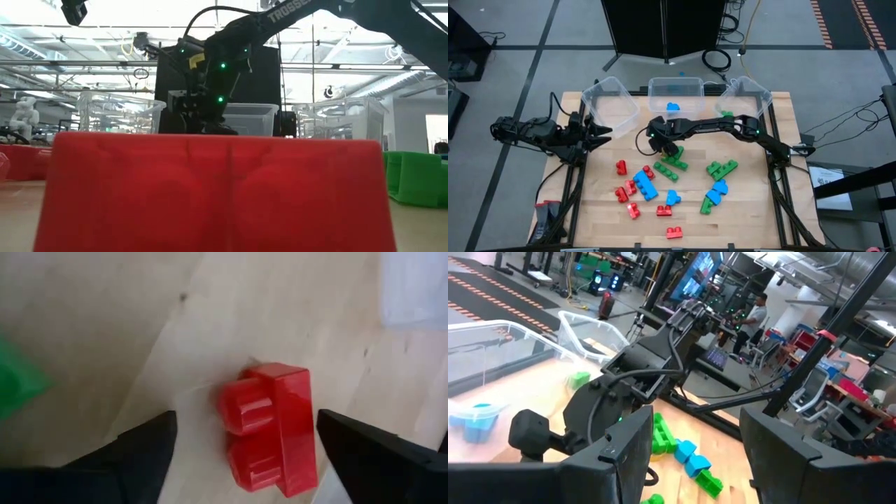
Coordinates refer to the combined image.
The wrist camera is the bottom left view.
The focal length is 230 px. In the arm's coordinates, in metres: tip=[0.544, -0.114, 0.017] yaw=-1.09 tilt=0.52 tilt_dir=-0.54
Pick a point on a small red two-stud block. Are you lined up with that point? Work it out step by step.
Small red two-stud block: at (270, 430)
Spot straight below the gripper: (247, 417)
Offset right in the picture ≈ 0.009 m
Offset up in the picture ≈ -0.006 m
Picture right, in the arm's axes = (cos(yaw), sin(yaw)) = (cos(-1.09), sin(-1.09)) = (0.462, -0.887)
Picture up, in the arm's axes = (-sin(yaw), cos(yaw)) = (0.887, 0.462)
Move = offset right * picture right + offset up * picture up = 0.009 * (0.462, -0.887) + (-0.006) * (0.887, 0.462) = (-0.001, -0.011) m
Goal = tip + move = (0.544, -0.114) + (-0.001, -0.011) = (0.543, -0.125) m
Distance to move = sqrt((-0.001)^2 + (-0.011)^2) = 0.011 m
Lined up (within 0.02 m)? 0.011 < 0.02, so yes
